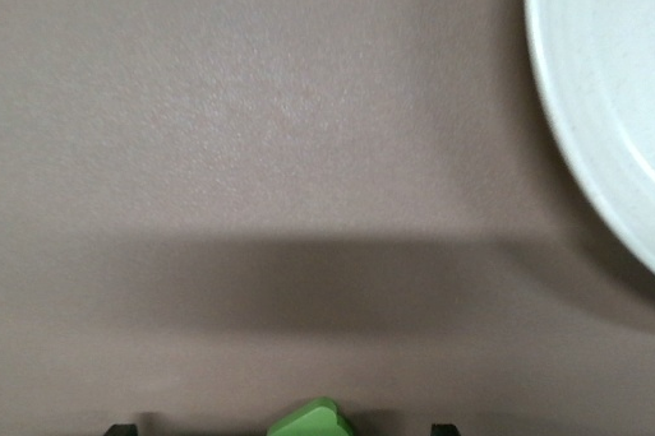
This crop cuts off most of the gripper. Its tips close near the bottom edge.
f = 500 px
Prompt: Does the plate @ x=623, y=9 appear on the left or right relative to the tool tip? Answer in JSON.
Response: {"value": "right"}

